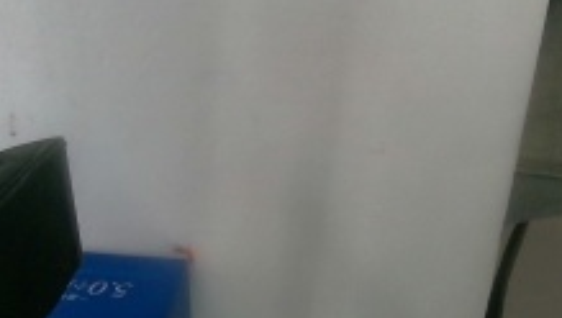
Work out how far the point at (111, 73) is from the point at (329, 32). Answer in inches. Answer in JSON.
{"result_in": 3.6}
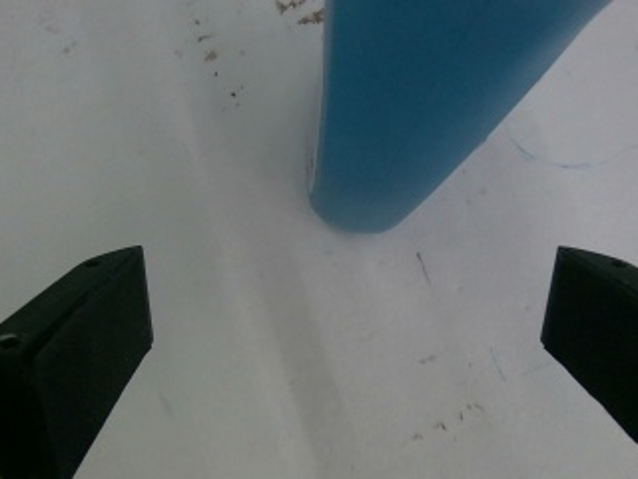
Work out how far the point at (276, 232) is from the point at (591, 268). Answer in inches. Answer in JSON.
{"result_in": 5.2}
